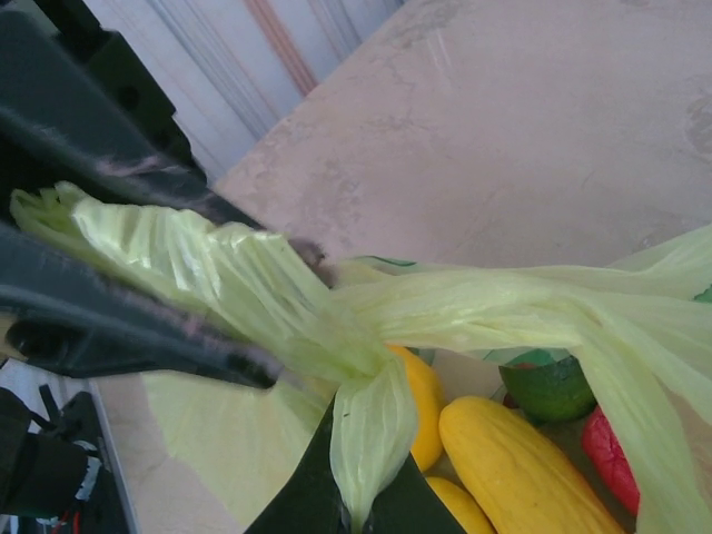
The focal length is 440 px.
Looking at this photo, would you say point [86, 68] is nearer to the camera than point [434, 43]?
(a) No
(b) Yes
=> b
Nearer to camera: point [90, 75], or point [586, 52]?
(a) point [586, 52]
(b) point [90, 75]
=> b
Along the optical axis, what's the offset from point [526, 227] to point [500, 27]?
(a) 0.289 meters
(b) 0.489 meters
(c) 0.171 meters
=> c
Could you tell me how far apart point [533, 401] and point [434, 43] really are?
(a) 0.484 meters
(b) 0.964 meters
=> a
Looking at this photo, what's the depth of point [533, 401]?
(a) 0.247 meters
(b) 0.530 meters
(c) 0.169 meters
(d) 0.362 meters
=> a
what is distance between point [500, 27] and point [526, 227]
(a) 0.153 meters
(b) 0.311 meters
=> b
